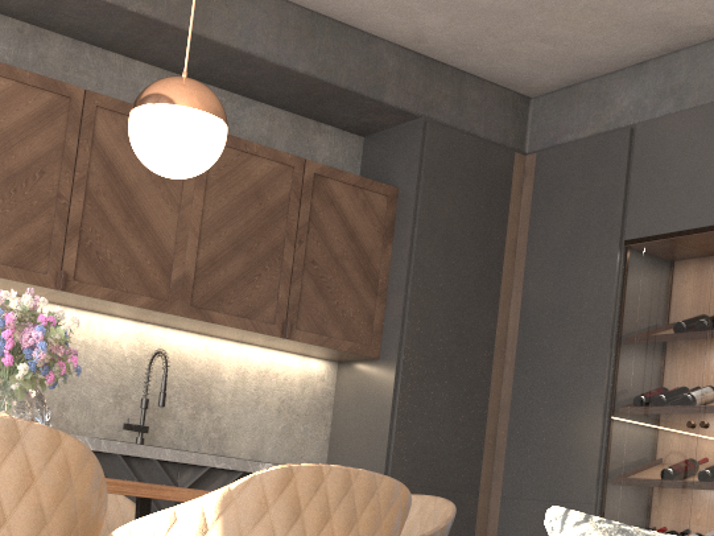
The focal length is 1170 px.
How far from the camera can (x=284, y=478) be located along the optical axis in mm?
1935

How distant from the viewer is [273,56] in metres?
5.43

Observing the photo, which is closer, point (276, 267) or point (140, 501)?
point (140, 501)

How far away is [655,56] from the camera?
5.73m

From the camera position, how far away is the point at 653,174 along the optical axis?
5577 mm

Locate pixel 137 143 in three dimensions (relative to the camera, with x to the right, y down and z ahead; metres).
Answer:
(-0.52, -0.29, 2.79)

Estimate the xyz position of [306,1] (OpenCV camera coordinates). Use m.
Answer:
(-0.24, -1.19, 5.50)

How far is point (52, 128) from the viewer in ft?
16.0

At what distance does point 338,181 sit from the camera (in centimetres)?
574

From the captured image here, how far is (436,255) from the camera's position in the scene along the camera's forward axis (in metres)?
5.85

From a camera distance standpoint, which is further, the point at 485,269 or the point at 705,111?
the point at 485,269

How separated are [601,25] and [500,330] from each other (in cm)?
154

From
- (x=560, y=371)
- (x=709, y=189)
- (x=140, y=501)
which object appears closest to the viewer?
(x=140, y=501)

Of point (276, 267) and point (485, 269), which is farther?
point (485, 269)

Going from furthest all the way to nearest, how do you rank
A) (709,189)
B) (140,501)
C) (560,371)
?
(560,371) → (709,189) → (140,501)

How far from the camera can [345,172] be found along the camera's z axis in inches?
227

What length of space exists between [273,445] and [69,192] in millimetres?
1677

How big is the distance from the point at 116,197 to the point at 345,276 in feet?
4.05

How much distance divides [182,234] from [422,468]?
1637 millimetres

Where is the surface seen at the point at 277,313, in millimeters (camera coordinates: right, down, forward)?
(-370, 212, 5444)

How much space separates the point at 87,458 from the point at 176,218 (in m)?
3.52

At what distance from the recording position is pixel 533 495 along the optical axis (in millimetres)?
5661

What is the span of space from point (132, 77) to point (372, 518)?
3869 mm
